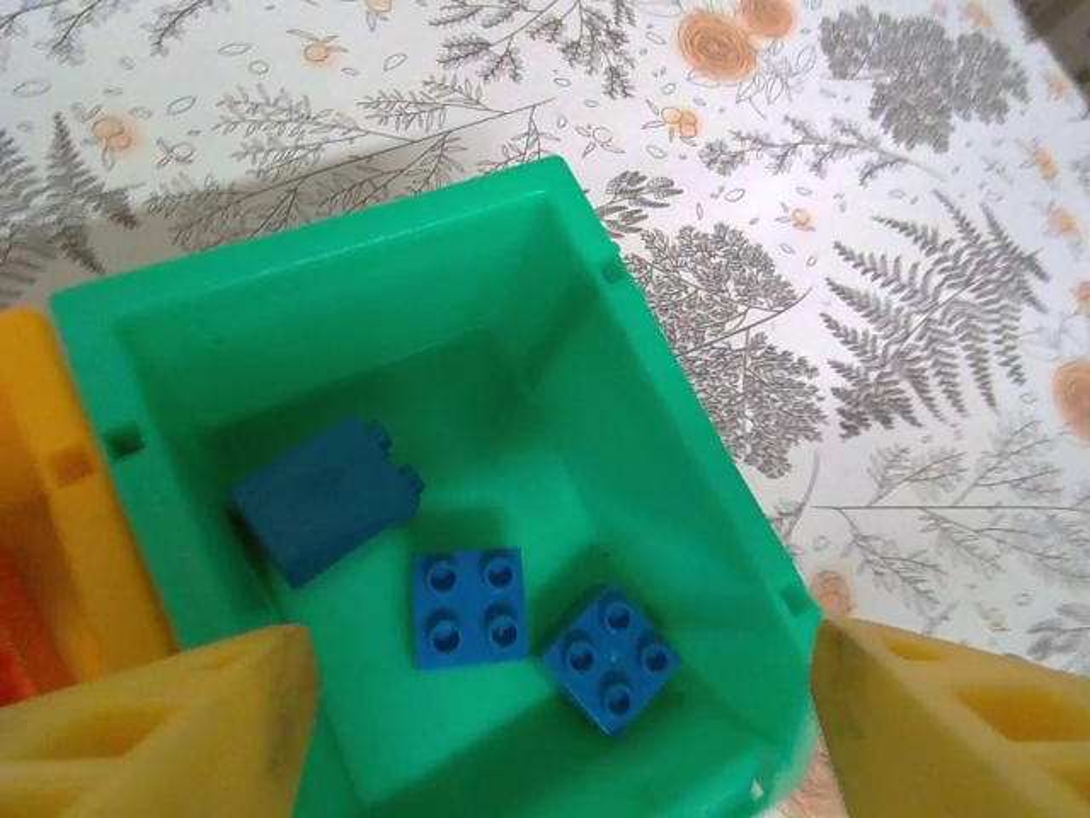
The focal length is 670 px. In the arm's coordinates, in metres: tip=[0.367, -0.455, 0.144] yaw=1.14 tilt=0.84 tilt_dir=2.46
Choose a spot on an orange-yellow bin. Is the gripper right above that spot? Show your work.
Orange-yellow bin: pixel (65, 535)
Spot straight below the gripper: (465, 655)
Offset right in the image ≈ -0.082 m
Offset up in the image ≈ 0.020 m
Image right, in the arm's axes = (cos(yaw), sin(yaw)) = (cos(1.14), sin(1.14)) = (0.418, 0.909)
Image up, in the arm's axes = (-sin(yaw), cos(yaw)) = (-0.909, 0.418)
Move = offset right * image right + offset up * image up = -0.082 * (0.418, 0.909) + 0.020 * (-0.909, 0.418) = (-0.052, -0.066) m
New position = tip + move = (0.367, -0.455) + (-0.052, -0.066) = (0.315, -0.521) m
Distance to move = sqrt((-0.052)^2 + (-0.066)^2) = 0.084 m
Lined up (within 0.02 m)? 0.084 >= 0.02, so no
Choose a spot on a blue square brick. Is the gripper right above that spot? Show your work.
Blue square brick: pixel (610, 660)
Spot straight below the gripper: (465, 655)
Offset right in the image ≈ 0.042 m
Offset up in the image ≈ -0.002 m
Image right, in the arm's axes = (cos(yaw), sin(yaw)) = (cos(1.14), sin(1.14)) = (0.418, 0.909)
Image up, in the arm's axes = (-sin(yaw), cos(yaw)) = (-0.909, 0.418)
Move = offset right * image right + offset up * image up = 0.042 * (0.418, 0.909) + (-0.002) * (-0.909, 0.418) = (0.019, 0.037) m
New position = tip + move = (0.367, -0.455) + (0.019, 0.037) = (0.386, -0.418) m
Distance to move = sqrt(0.019^2 + 0.037^2) = 0.042 m
Lined up (within 0.02 m)? 0.042 >= 0.02, so no
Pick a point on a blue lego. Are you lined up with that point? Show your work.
Blue lego: pixel (315, 503)
Spot straight below the gripper: (465, 655)
Offset right in the image ≈ -0.042 m
Offset up in the image ≈ 0.037 m
Image right, in the arm's axes = (cos(yaw), sin(yaw)) = (cos(1.14), sin(1.14)) = (0.418, 0.909)
Image up, in the arm's axes = (-sin(yaw), cos(yaw)) = (-0.909, 0.418)
Move = offset right * image right + offset up * image up = -0.042 * (0.418, 0.909) + 0.037 * (-0.909, 0.418) = (-0.051, -0.023) m
New position = tip + move = (0.367, -0.455) + (-0.051, -0.023) = (0.316, -0.478) m
Distance to move = sqrt((-0.051)^2 + (-0.023)^2) = 0.056 m
Lined up (within 0.02 m)? 0.056 >= 0.02, so no
